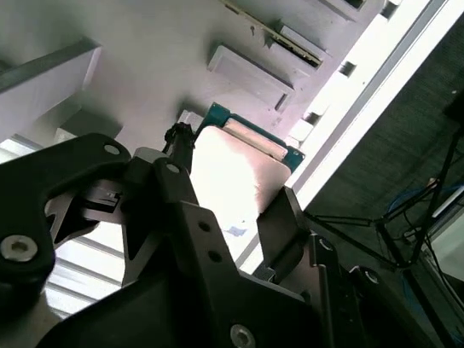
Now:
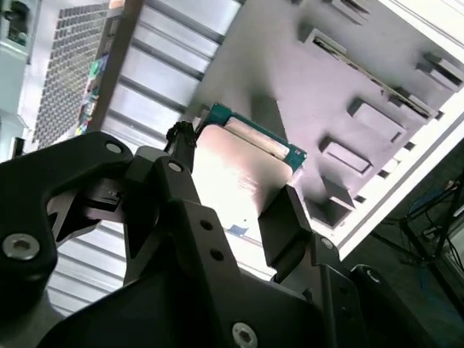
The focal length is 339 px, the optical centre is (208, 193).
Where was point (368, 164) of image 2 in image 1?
hidden
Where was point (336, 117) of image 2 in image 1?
[194, 71]
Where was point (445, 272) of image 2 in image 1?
[422, 280]
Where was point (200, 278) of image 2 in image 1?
on the gripper
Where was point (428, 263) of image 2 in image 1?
[403, 269]
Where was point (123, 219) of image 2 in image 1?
on the gripper
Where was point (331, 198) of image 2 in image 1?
hidden
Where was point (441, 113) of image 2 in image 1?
[354, 65]
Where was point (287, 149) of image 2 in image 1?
moved
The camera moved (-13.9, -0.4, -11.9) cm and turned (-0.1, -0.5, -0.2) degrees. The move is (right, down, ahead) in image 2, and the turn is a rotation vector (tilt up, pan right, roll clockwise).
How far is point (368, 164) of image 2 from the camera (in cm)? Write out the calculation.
In image 1: hidden, so can't triangulate
Depth by eye ≈ 36.0 cm
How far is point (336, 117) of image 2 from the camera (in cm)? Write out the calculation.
In image 1: (194, 71)
Lens distortion: small
Without the rotation = (194, 71) rotated by (0.1, 0.5, 0.2) degrees = (197, 70)
Disparity in x = 197 - 336 = -139 px
Pixels from centre = 197 - 208 = -11 px
Depth = (focal length · move right - pixels from centre · move ahead) / disparity = (339 · (-13.9) - (-11) · (-11.9)) / (-139) = (-4712.1 - 130.9) / (-139) = -4843 / (-139) = 34.8 cm
